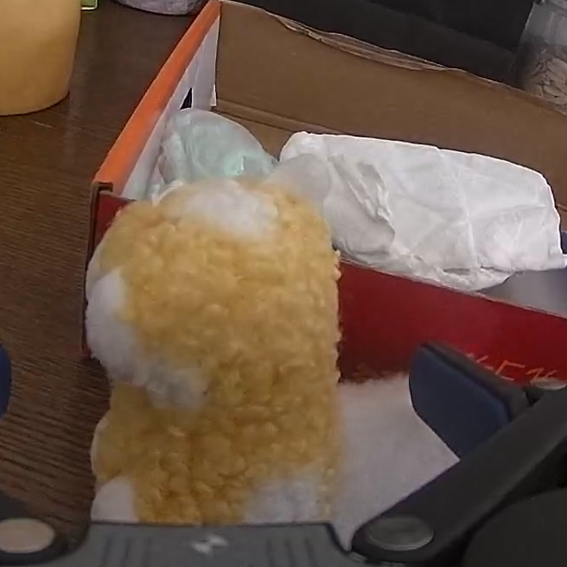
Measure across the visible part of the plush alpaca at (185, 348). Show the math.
True span ≈ 5.3 cm
Edge pixels: (90, 351), (338, 345)
Apparent span = √((338 − 90)² + (351 − 345)²) = 248 px
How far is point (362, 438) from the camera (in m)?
0.144
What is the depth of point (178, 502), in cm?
12.7
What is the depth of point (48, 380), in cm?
20.6
